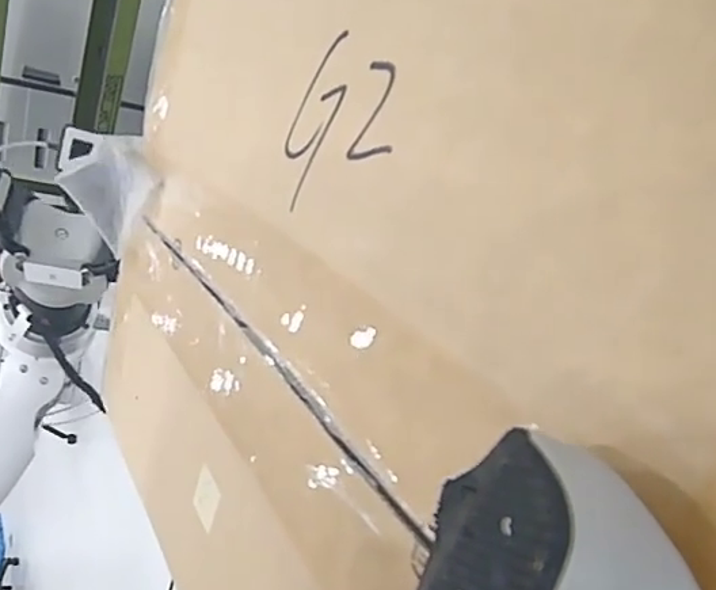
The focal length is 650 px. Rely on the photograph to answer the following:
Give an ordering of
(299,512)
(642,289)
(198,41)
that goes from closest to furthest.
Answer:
(642,289), (299,512), (198,41)

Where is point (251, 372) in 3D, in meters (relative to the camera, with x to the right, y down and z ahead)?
(-0.033, 0.024, 0.205)

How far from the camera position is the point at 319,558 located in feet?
0.553

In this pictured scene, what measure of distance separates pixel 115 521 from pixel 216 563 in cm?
266.3

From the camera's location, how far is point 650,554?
8.7 cm

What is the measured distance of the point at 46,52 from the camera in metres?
1.791

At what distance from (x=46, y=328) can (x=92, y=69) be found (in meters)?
1.568

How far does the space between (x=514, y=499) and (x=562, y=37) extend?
0.079m

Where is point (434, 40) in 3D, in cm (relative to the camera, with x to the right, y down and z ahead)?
(1.4, -5.2, 15.4)

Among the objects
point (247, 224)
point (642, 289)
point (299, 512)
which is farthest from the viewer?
point (247, 224)

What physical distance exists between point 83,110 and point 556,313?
1.969 m

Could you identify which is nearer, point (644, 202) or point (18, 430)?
point (644, 202)

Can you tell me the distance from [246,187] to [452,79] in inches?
3.43

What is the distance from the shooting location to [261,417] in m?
0.199

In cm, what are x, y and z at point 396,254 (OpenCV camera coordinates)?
(0.8, -0.8, 15.7)

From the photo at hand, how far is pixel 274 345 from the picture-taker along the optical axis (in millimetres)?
196

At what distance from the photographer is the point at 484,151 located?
0.141m

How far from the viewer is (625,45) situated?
120 mm

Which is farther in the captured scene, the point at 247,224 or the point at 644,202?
the point at 247,224

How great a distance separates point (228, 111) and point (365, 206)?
0.289 feet

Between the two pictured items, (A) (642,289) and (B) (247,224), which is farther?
(B) (247,224)

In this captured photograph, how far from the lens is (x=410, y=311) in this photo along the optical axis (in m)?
0.152

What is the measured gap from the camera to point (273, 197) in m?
0.203
